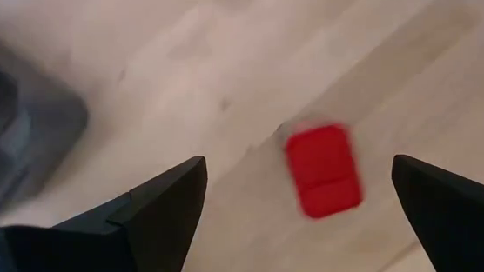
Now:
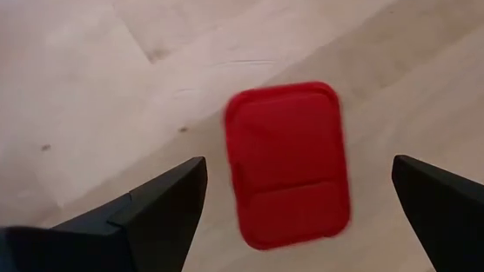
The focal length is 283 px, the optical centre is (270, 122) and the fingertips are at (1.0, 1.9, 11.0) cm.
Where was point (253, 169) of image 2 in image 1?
[305, 176]
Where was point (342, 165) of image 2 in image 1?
[352, 168]
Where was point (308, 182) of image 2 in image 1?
[335, 180]
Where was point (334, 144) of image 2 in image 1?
[346, 158]
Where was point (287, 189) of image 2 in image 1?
[324, 185]
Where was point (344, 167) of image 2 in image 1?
[354, 169]
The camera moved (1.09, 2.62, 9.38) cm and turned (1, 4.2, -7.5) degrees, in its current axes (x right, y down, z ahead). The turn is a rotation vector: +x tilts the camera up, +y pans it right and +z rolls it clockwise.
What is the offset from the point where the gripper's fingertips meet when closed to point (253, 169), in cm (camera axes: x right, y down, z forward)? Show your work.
Match in image 1: (305, 176)
Lens distortion: small
Without the rotation = (305, 176) rotated by (-1, -4.2, 7.5) degrees = (277, 184)
Parallax in x = 277 - 253 = 24 px
Pixels from centre = 277 - 270 = 7 px
Depth = (focal length × move right - pixels from centre × move ahead) / parallax = (283 × 1.09 - 7 × 9.38) / 24 = (308.47 - 65.66) / 24 = 242.81 / 24 = 10.1 cm
Right of the camera = (x - centre x) × depth / focal length = (253 - 270) × 10.1 / 283 = -0.6 cm
Down from the camera = (y - centre y) × depth / focal length = (169 - 122) × 10.1 / 283 = 1.7 cm
Offset = (right, down, depth) - fingertips = (-0.6, 1.7, 10.1) - (1.0, 1.9, 11.0) = (-1.6, -0.2, -0.9) cm
Between the fingers? yes
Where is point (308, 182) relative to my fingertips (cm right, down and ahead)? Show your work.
Match in image 1: (335, 180)
Lens distortion: small
Without the rotation = (335, 180) rotated by (-1, -4.2, 7.5) degrees = (305, 191)
Parallax in y = 191 - 182 = 9 px, too small to triangulate
Estimated depth ≈ 11.1 cm
Right of the camera = (x - centre x) × depth / focal length = (308 - 270) × 11.1 / 283 = 1.5 cm
Down from the camera = (y - centre y) × depth / focal length = (182 - 122) × 11.1 / 283 = 2.4 cm
Offset = (right, down, depth) - fingertips = (1.5, 2.4, 11.1) - (1.0, 1.9, 11.0) = (0.5, 0.5, 0.1) cm
Between the fingers? yes
